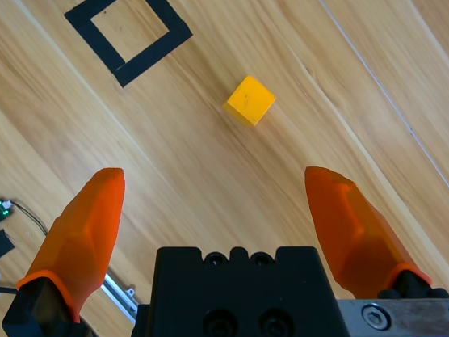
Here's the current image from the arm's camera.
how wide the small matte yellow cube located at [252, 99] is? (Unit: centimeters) 4 centimeters
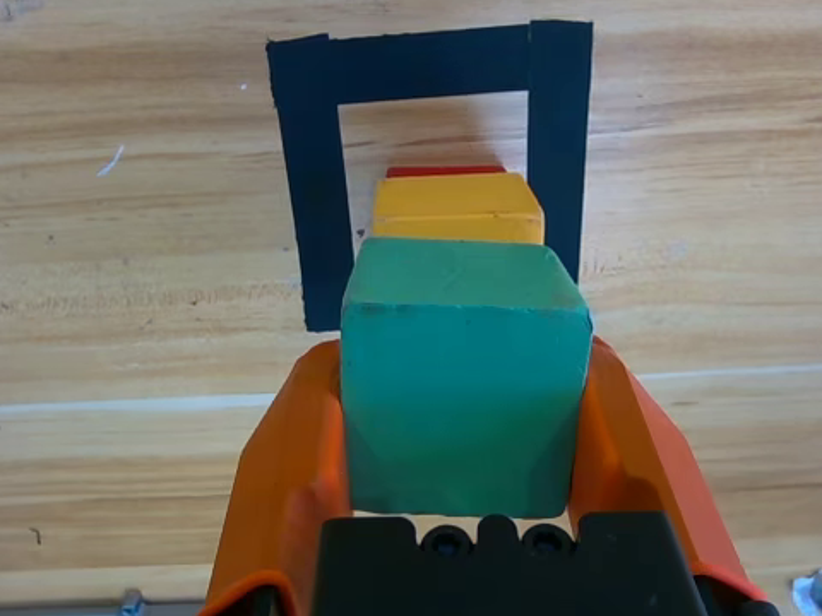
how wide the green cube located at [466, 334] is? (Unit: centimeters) 4 centimeters
